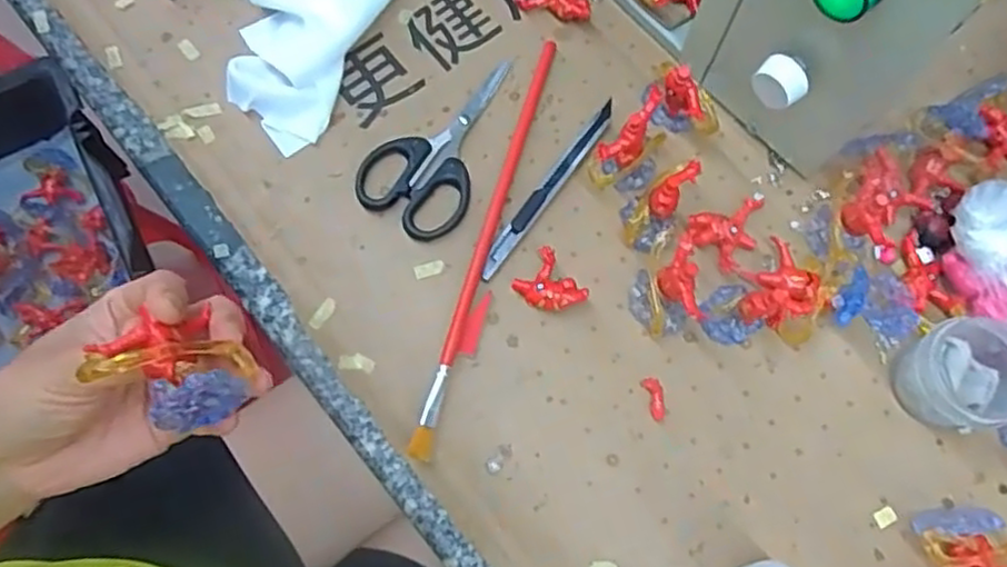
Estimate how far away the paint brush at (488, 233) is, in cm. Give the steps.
Opposite edges: (547, 41), (418, 459)
True size across the view ≈ 24.7 cm
Size in pixels = sqrt((547 - 418)^2 + (459 - 41)^2) = 437 px
Focal length ≈ 740 px
Depth = focal length * true size / size in pixels = 740 * 24.7 / 437 = 41.8 cm
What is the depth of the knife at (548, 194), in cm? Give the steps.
Opposite edges: (612, 107), (483, 273)
True size across the view ≈ 12.2 cm
Size in pixels = sqrt((612 - 483)^2 + (273 - 107)^2) = 210 px
Depth = focal length * true size / size in pixels = 740 * 12.2 / 210 = 43.0 cm
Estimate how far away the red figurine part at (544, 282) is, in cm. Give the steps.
Opposite edges: (538, 249), (587, 299)
True size across the view ≈ 3.9 cm
Size in pixels = sqrt((587 - 538)^2 + (299 - 249)^2) = 70 px
Depth = focal length * true size / size in pixels = 740 * 3.9 / 70 = 41.2 cm
